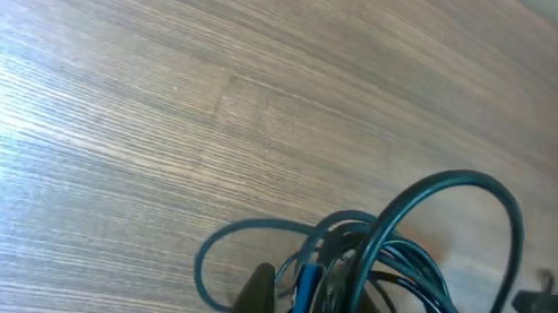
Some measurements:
[request] Is the surface at (549,107) at less than 26 centimeters from the camera?
[reply] no
[request] From the surface at (148,179), how far is the surface at (40,177)?
[reply] ~7 centimeters
[request] Is the surface at (40,177) at a shallower depth than the surface at (242,94)?
[reply] yes
[request] Camera distance of the surface at (144,31)?
[reply] ~29 centimeters
[request] Tell me if the surface at (105,220) is beyond 10 centimeters from the camera.
[reply] yes
[request] What distance is there between the surface at (60,46) and the surface at (549,107)?
[reply] ~55 centimeters
